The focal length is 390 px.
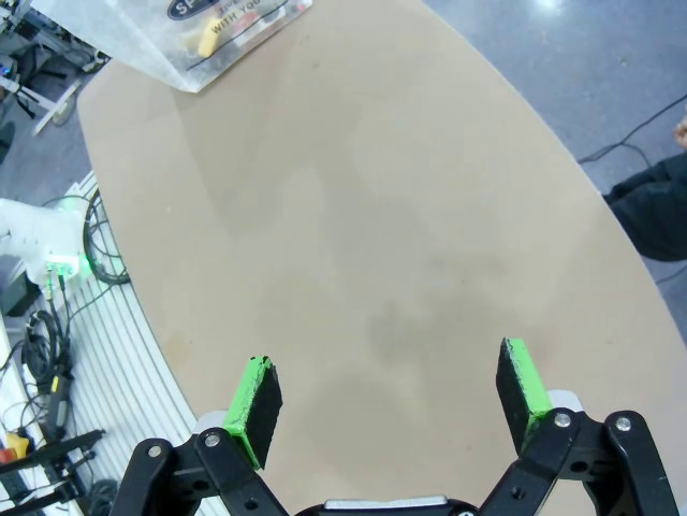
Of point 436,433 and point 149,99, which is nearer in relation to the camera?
point 436,433

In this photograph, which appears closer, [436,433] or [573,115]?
[436,433]

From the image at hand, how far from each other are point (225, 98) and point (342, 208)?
0.805 ft

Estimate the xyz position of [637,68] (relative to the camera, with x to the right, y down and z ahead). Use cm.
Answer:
(121.1, -82.8, 116.3)

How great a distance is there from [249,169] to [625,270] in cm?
47.0

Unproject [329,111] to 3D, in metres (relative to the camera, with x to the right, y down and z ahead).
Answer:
(-0.026, -0.193, 0.463)

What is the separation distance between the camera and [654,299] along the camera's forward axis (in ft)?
1.140

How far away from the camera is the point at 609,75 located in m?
1.185

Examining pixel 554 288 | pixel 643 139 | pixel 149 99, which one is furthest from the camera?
pixel 643 139

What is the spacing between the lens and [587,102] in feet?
3.908

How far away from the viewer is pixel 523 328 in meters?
0.382

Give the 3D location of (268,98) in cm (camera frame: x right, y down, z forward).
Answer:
(-10.8, -22.4, 48.4)

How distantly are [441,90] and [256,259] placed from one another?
0.308m

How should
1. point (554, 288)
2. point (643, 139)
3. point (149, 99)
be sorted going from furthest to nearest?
point (643, 139) → point (149, 99) → point (554, 288)

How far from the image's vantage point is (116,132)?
0.541 m

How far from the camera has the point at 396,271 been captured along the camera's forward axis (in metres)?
0.424

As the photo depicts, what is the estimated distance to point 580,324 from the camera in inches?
14.49

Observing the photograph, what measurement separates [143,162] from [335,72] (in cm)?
31.4

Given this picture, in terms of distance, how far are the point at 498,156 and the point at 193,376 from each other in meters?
0.457

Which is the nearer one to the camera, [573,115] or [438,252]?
[438,252]

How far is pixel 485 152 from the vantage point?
1.372 ft

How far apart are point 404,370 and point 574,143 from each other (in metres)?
1.208

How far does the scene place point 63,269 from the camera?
607 millimetres
